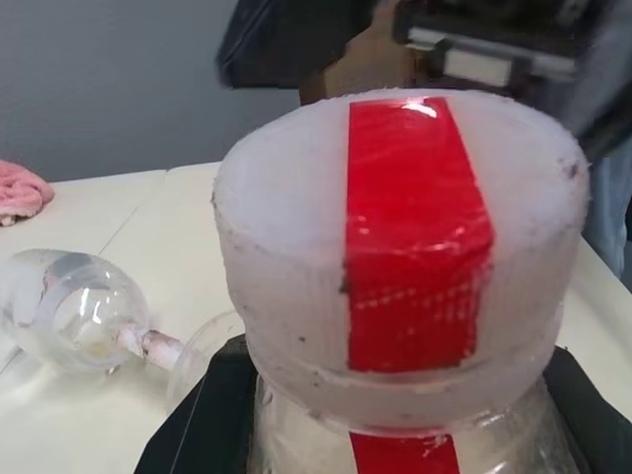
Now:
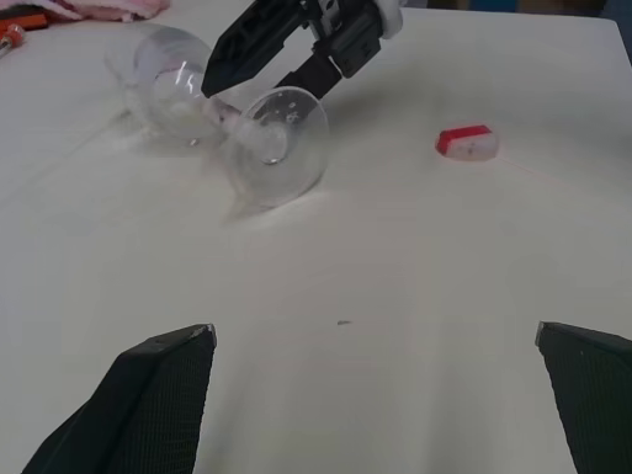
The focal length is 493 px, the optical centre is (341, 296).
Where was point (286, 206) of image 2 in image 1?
hidden
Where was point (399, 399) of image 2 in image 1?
out of view
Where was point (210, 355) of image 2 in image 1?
on the gripper
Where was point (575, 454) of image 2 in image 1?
on the gripper
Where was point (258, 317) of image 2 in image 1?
out of view
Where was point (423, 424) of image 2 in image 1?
out of view
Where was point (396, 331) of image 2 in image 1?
out of view
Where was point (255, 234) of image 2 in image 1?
out of view
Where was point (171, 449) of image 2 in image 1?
on the gripper
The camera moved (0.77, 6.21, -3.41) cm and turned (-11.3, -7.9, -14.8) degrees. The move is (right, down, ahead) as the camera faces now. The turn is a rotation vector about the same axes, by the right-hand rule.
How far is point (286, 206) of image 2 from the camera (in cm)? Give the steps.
Same point in image 1: hidden, so can't triangulate
Depth ≈ 28.1 cm
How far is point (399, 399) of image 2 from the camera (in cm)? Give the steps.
Same point in image 1: out of view, so can't triangulate
Depth ≈ 18.7 cm
